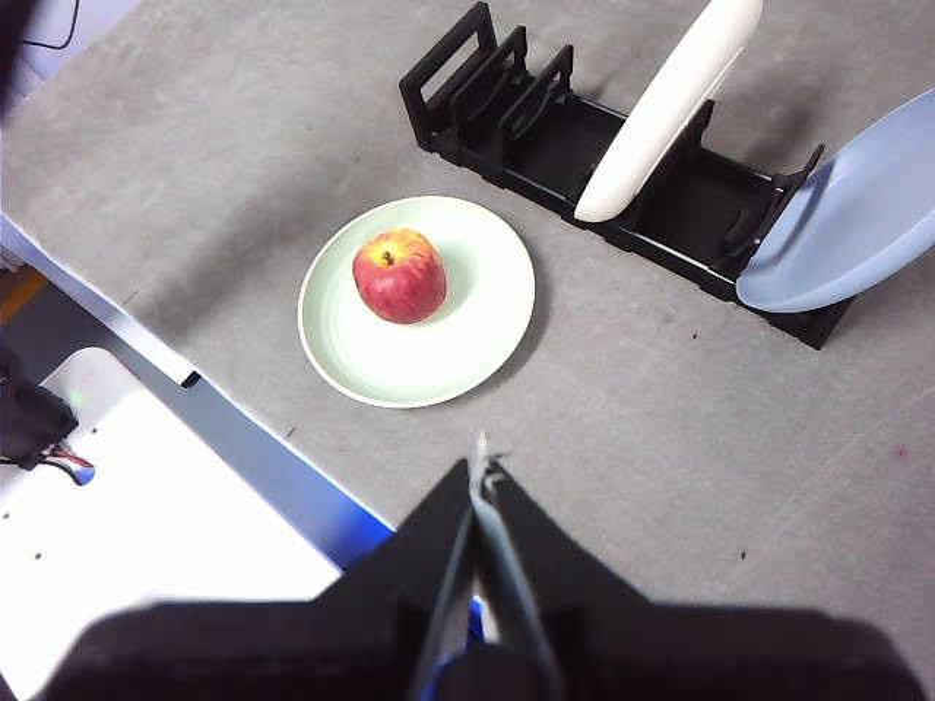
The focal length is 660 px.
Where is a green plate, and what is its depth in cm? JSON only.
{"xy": [471, 324], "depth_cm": 54.5}
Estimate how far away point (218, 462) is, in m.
0.531
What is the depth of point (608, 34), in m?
0.675
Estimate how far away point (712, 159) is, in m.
0.565
